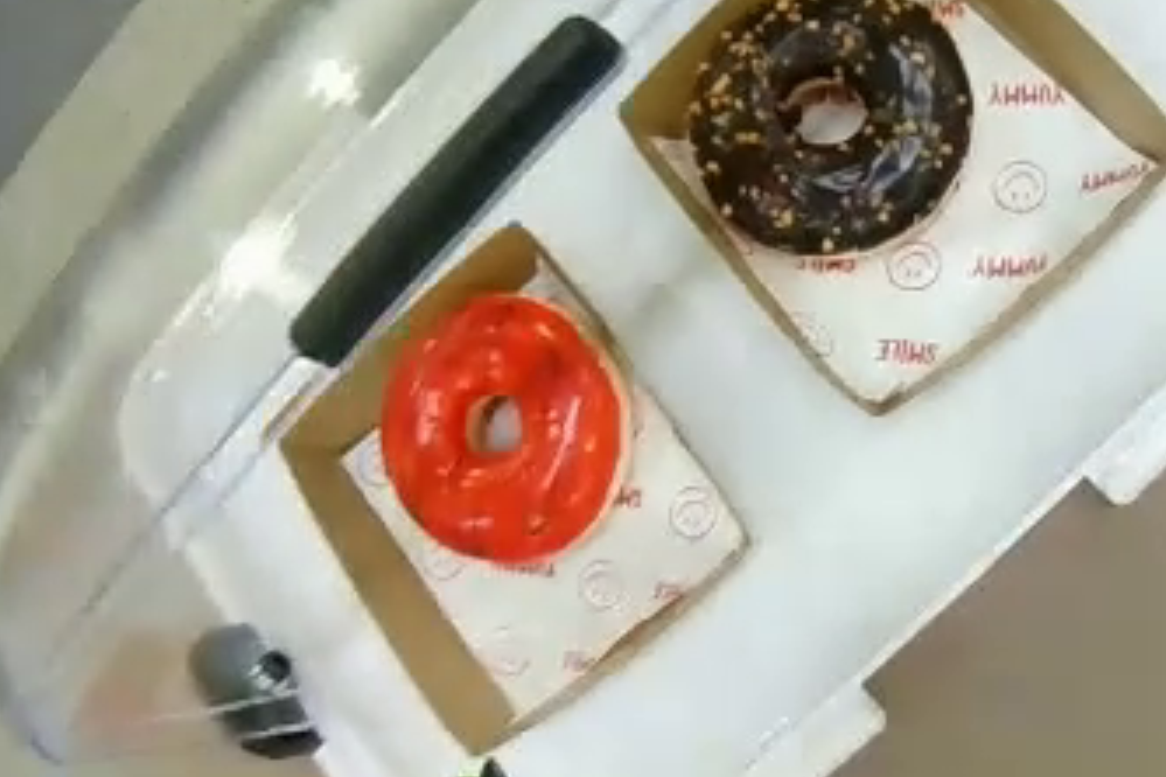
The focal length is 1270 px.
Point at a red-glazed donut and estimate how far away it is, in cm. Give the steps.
Pixel: (530, 498)
Endpoints: (424, 341), (590, 531)
Apparent size = √((590 - 424)² + (531 - 341)²) = 252 px
True size ≈ 8.7 cm
Distance from the camera = focal length × true size / apparent size = 1270 × 8.7 / 252 = 43.8 cm
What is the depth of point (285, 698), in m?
0.440
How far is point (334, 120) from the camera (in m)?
0.281
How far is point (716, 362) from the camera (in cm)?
42.8
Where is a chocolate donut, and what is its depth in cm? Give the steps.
Pixel: (866, 43)
Endpoints: (688, 119), (971, 119)
Apparent size = 971 - 688 = 283 px
True size ≈ 9.4 cm
Distance from the camera = focal length × true size / apparent size = 1270 × 9.4 / 283 = 42.2 cm
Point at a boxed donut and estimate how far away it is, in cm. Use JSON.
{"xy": [502, 645], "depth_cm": 44.3}
